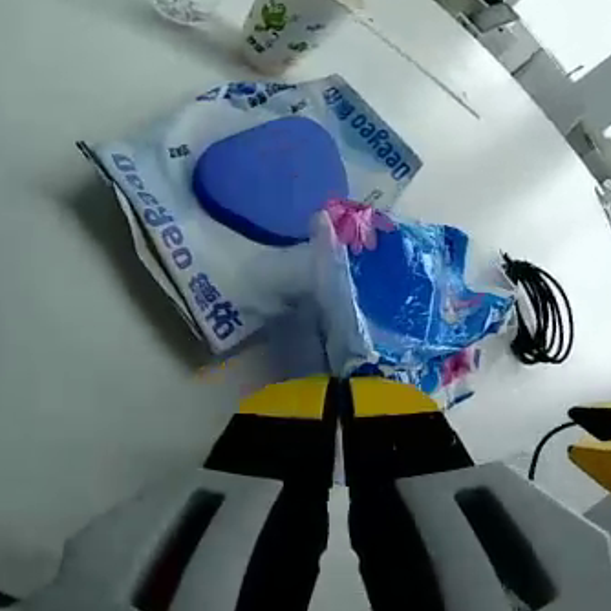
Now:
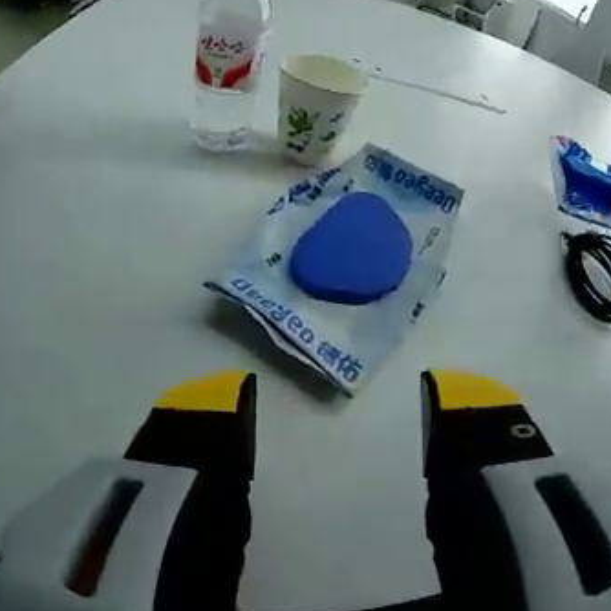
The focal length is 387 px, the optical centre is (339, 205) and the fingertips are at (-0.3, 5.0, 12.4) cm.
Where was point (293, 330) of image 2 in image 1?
[167, 244]
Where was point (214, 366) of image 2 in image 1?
[64, 266]
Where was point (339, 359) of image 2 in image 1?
[214, 304]
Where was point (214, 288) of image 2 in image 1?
[89, 153]
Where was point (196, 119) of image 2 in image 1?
out of view
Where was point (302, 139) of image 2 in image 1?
[267, 39]
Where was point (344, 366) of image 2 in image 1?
[218, 315]
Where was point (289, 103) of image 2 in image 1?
out of view
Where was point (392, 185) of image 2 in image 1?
[346, 128]
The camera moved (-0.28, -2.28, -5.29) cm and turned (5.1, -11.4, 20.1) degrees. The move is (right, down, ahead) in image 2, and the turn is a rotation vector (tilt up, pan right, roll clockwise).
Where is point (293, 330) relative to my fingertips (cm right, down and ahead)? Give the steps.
Match in image 1: (167, 244)
Lens distortion: too large to triangulate
Estimated depth: about 19.9 cm
Right of the camera: about -2.5 cm
Down from the camera: about 6.7 cm
Offset = (right, down, depth) - fingertips = (-2.5, 6.7, 19.9) - (-0.3, 5.0, 12.4) = (-2.2, 1.7, 7.5) cm
Between the fingers? no
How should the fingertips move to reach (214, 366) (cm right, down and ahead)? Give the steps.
Match in image 1: (64, 266)
Lens distortion: too large to triangulate
Estimated depth: about 19.3 cm
Right of the camera: about -6.9 cm
Down from the camera: about 8.9 cm
Offset = (right, down, depth) - fingertips = (-6.9, 8.9, 19.3) - (-0.3, 5.0, 12.4) = (-6.6, 3.9, 6.9) cm
Between the fingers? no
